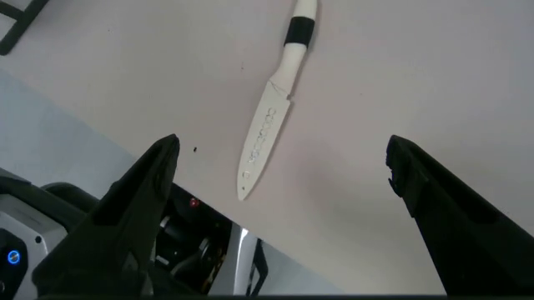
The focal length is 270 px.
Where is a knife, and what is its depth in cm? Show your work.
Position in the image: (273, 107)
Opposite edges: (262, 94), (290, 104)
Span in pixels = sqrt((290 - 262)^2 + (104 - 94)^2) = 30 px
Actual span: about 2.6 cm
Distance = focal length * actual span / span in pixels = 270 * 2.6 / 30 = 23.4 cm
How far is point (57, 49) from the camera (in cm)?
27.6
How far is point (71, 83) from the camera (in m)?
0.275
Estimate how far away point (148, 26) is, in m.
0.260
